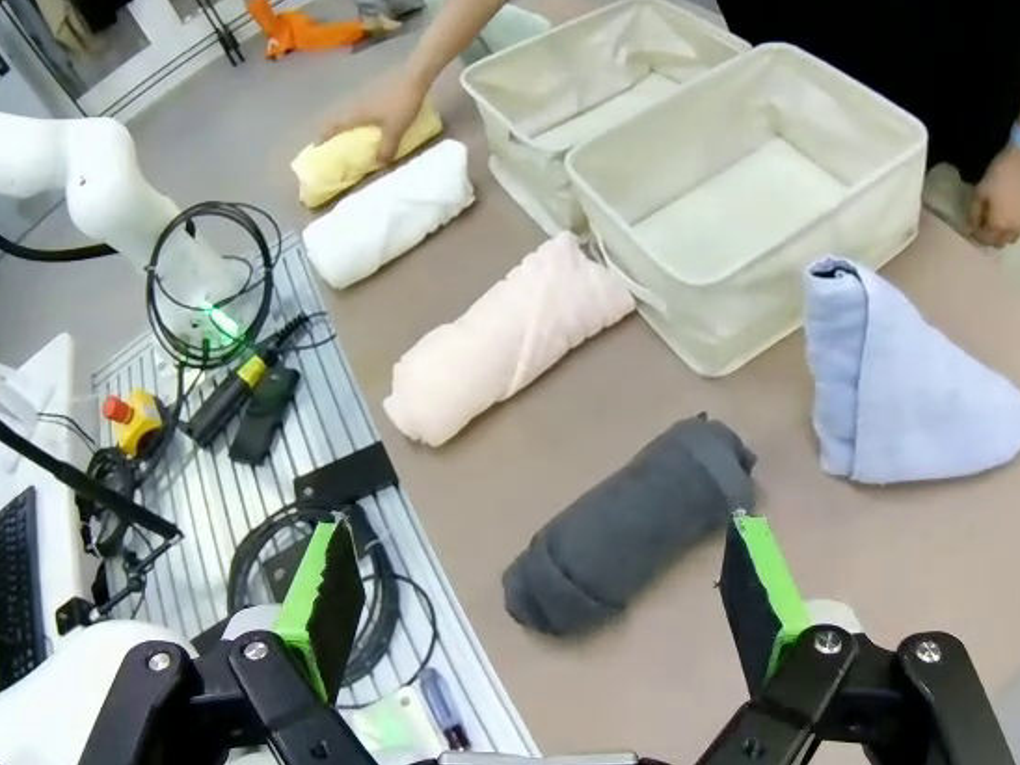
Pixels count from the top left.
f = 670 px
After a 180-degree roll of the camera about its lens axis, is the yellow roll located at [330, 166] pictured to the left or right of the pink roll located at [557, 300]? right
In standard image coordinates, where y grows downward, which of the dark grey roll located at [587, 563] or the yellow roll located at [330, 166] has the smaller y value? the yellow roll
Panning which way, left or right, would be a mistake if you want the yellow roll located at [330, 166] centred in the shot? right
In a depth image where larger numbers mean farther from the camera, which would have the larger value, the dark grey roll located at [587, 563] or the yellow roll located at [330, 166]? the yellow roll
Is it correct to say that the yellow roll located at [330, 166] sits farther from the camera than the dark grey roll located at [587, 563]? yes
